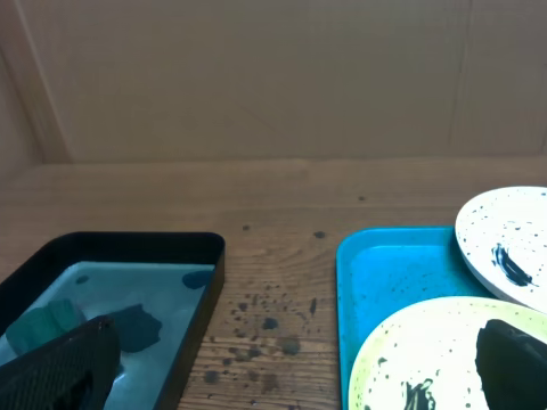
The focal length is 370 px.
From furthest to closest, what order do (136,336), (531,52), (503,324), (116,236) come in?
(531,52)
(116,236)
(136,336)
(503,324)

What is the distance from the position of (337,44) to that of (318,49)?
2.9 centimetres

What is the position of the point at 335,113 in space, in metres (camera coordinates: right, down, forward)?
(0.099, -0.145, 0.582)

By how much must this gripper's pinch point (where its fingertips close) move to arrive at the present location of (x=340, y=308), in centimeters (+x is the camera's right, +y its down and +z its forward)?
(5.0, 5.1, 20.8)

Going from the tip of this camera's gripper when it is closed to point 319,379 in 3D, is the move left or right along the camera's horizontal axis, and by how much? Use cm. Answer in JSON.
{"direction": "right", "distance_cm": 2.8}

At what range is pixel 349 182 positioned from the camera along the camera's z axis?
20.94 inches

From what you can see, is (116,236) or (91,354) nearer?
(91,354)

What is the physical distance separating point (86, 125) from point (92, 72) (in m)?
0.099

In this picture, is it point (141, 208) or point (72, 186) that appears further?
point (72, 186)

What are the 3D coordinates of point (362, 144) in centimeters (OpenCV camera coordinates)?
(14.7, -10.0, 59.9)

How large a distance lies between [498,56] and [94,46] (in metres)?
0.610

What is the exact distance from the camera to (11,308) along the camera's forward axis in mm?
337

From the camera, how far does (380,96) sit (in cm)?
55.8

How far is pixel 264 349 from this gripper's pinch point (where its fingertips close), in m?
0.216

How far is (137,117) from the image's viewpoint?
2.117ft

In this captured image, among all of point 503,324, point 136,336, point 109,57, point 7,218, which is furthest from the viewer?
point 109,57

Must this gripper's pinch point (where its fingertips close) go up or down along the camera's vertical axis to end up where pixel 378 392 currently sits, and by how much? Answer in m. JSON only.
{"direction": "down", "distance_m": 0.094}

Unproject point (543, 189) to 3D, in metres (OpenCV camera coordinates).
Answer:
(0.295, -0.017, 0.383)

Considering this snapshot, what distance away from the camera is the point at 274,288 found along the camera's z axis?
355 millimetres

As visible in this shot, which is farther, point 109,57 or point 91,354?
point 109,57

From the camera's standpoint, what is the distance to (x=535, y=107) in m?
0.526

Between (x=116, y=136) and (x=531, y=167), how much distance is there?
0.677 metres

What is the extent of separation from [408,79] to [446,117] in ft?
0.283

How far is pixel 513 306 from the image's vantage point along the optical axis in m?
0.270

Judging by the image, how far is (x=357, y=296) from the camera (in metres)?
0.329

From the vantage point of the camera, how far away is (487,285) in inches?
11.80

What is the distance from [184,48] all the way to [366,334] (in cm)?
49.2
